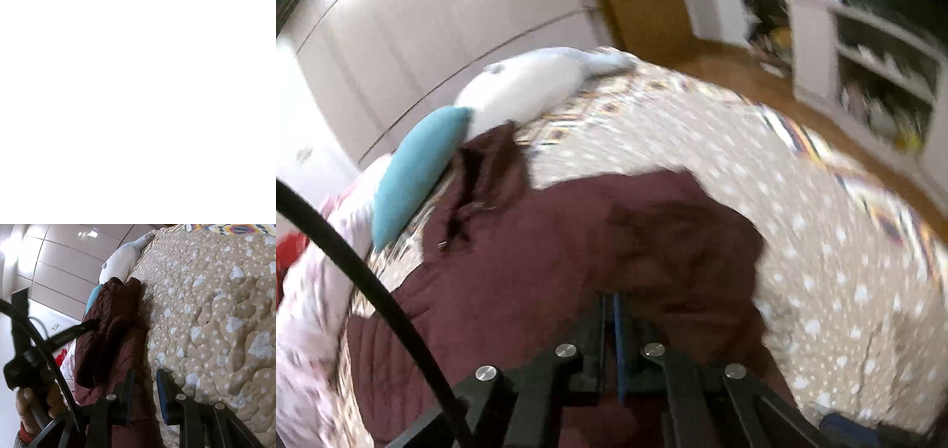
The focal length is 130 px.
distance point x=175, y=336 and the beige spotted quilt located at x=240, y=320
Answer in cm.
=> Point x=175, y=336 and the beige spotted quilt located at x=240, y=320 sit about 7 centimetres from each other.
Estimate the distance between the camera and point x=53, y=338. Answer in cm.
=> The distance from the camera to point x=53, y=338 comes out to 13 centimetres.
Which sits closer to the camera, point x=175, y=336 or the beige spotted quilt located at x=240, y=320, in this frame?
=> Between point x=175, y=336 and the beige spotted quilt located at x=240, y=320, the one that comes first in depth is the beige spotted quilt located at x=240, y=320.
